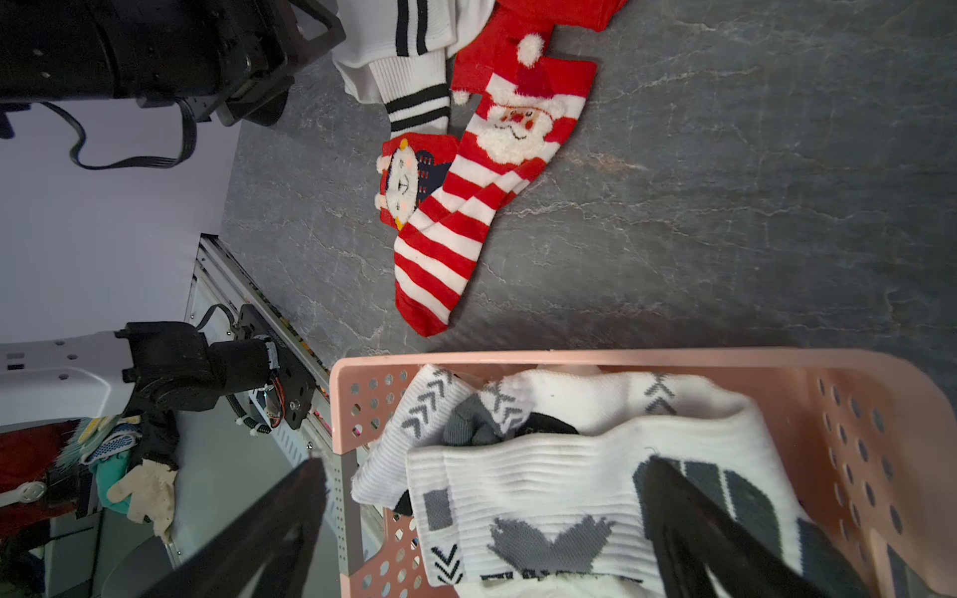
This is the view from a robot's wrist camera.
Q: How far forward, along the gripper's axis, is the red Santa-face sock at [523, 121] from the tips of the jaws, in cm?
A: about 20.9 centimetres
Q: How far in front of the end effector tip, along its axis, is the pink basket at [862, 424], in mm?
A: about 27 millimetres
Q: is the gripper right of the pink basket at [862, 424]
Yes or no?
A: no
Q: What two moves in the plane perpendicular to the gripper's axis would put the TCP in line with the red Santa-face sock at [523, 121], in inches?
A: right: 1.2 inches / up: 3.2 inches
